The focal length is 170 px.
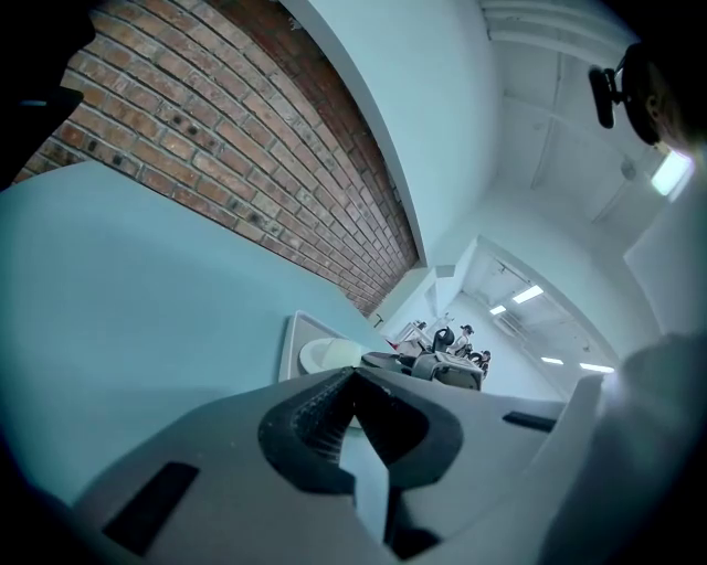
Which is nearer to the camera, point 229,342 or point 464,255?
point 229,342

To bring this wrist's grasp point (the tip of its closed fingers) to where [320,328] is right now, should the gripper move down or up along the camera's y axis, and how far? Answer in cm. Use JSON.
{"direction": "down", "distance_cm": 5.7}

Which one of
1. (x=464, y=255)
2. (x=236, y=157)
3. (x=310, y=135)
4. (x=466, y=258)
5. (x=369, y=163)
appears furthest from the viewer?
(x=466, y=258)

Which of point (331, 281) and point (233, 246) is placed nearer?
point (233, 246)

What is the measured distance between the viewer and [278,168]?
503mm

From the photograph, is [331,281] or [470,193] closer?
[331,281]

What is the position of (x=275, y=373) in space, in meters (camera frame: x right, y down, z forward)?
(-0.117, 0.135, 0.222)

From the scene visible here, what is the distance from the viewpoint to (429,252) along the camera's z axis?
149.9 cm

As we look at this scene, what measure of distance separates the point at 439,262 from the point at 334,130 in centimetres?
156.9

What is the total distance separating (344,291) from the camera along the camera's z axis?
1.243 m

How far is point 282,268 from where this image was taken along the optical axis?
0.624 metres

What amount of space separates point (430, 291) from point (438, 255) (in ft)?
4.243

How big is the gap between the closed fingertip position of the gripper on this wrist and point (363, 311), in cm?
159.8

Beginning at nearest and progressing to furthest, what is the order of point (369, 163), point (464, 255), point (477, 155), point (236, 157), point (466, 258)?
1. point (236, 157)
2. point (369, 163)
3. point (477, 155)
4. point (464, 255)
5. point (466, 258)

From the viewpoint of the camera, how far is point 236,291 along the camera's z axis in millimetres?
310

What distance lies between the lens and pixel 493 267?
10.722 ft

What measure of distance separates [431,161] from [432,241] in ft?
2.474

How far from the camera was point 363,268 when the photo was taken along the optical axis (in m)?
1.228

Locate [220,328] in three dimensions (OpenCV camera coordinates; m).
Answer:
(-0.201, 0.067, 0.210)

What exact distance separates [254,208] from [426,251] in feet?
4.518

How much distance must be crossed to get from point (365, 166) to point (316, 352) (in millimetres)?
826

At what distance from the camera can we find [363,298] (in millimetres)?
1516

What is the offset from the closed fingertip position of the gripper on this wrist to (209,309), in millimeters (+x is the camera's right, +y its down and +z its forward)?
(-239, -13, 109)

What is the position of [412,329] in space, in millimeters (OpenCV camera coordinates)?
(1463, 1111, 3896)

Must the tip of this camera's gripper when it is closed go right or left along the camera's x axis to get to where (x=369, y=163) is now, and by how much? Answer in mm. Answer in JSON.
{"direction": "right", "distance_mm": 73}

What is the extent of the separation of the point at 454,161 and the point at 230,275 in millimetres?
1400

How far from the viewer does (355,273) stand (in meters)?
1.191
